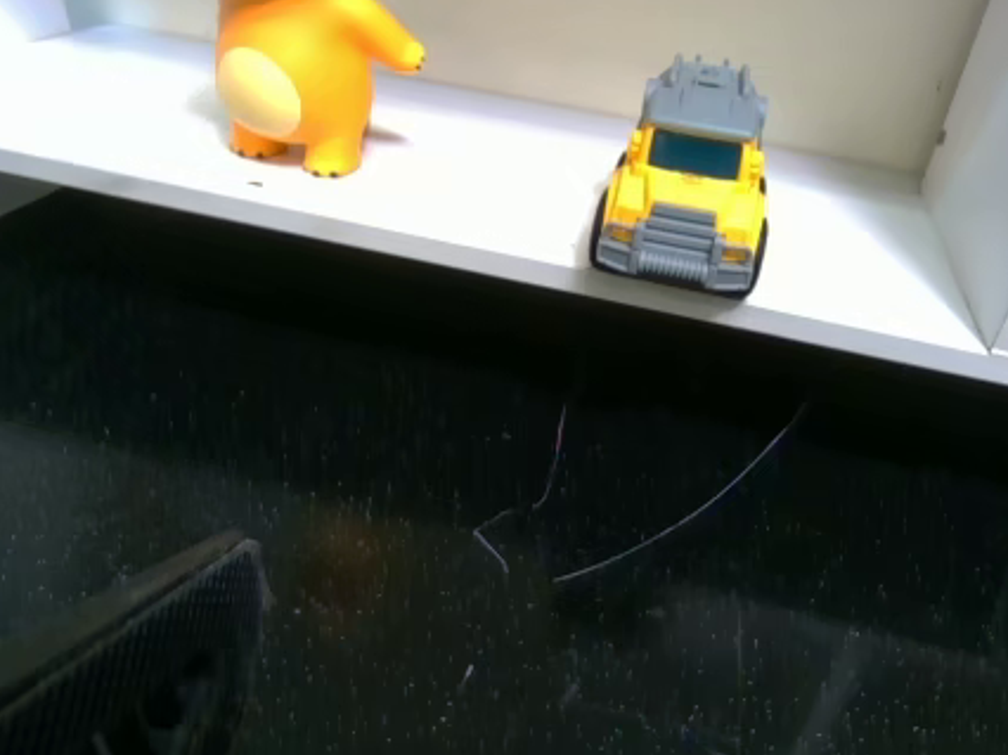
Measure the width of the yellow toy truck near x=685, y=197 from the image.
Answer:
Roughly 5.2 cm.
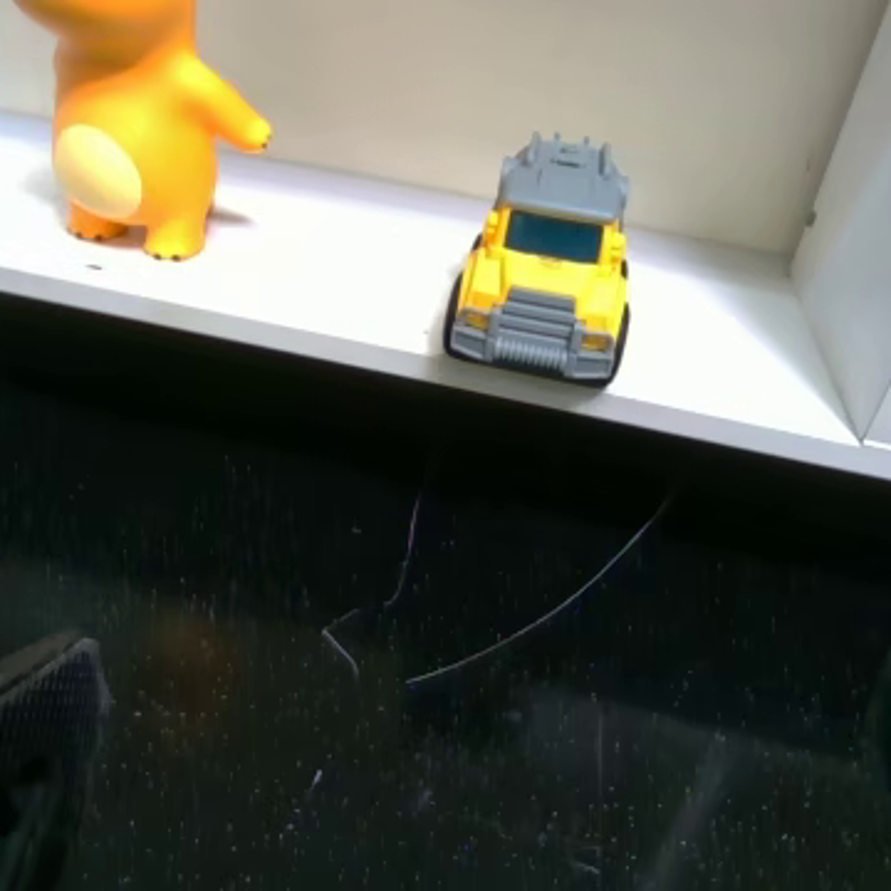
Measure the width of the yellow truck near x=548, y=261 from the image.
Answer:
Roughly 5.2 cm.
